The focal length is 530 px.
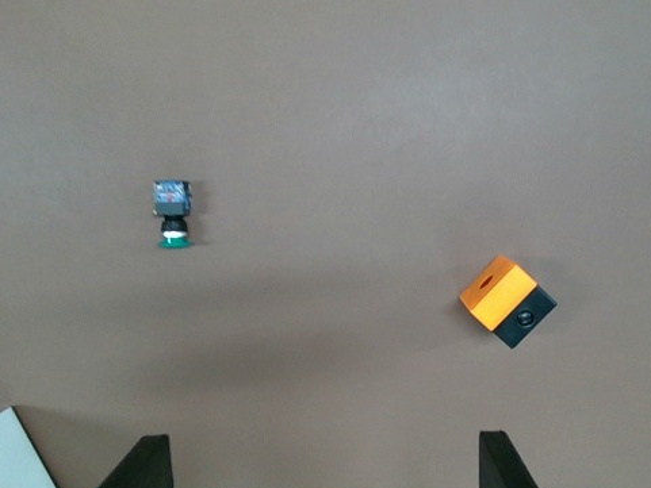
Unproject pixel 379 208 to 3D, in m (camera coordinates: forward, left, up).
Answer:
(0.622, -0.065, 0.042)

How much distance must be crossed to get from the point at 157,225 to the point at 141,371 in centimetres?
18.8

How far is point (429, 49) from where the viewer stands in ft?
1.944

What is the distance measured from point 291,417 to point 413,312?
20.5cm

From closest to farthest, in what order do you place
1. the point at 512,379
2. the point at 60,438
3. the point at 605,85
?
the point at 605,85 < the point at 512,379 < the point at 60,438

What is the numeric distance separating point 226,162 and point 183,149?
0.054 metres

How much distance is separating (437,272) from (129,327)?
15.32 inches

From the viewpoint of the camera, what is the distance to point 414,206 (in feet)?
2.029

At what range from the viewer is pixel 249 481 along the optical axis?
26.96 inches

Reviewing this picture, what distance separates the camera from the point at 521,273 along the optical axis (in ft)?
1.785

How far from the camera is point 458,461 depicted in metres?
0.659

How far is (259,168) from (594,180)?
1.301ft

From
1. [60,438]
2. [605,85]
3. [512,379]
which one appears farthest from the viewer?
[60,438]

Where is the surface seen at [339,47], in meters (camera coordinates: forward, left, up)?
(0.601, -0.016, 0.224)

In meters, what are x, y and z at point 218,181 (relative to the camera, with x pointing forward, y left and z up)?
(0.634, 0.126, 0.074)

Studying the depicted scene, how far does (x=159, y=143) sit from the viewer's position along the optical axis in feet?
2.080

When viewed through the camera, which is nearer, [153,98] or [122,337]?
[153,98]

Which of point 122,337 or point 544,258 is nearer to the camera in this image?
point 544,258

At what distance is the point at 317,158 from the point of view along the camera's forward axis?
2.036ft

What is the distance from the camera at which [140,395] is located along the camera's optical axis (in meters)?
0.679

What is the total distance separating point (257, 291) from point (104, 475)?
1.066 feet

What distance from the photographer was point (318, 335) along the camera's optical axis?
650mm

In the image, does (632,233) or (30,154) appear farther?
(30,154)
